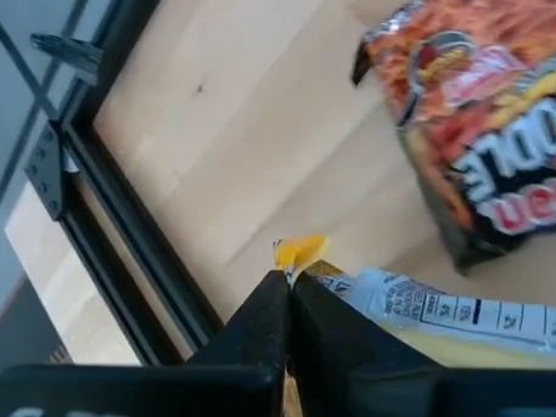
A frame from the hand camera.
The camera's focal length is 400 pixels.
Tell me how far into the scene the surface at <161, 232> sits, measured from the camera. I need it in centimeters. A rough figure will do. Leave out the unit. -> 29
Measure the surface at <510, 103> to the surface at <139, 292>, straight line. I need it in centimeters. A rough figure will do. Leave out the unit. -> 27
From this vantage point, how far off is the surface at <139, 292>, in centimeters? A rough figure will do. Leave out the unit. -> 31
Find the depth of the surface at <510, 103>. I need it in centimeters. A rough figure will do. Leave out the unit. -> 15
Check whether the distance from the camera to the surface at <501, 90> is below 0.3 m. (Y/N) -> Y
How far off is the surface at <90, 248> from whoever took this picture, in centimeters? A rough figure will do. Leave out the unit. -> 31
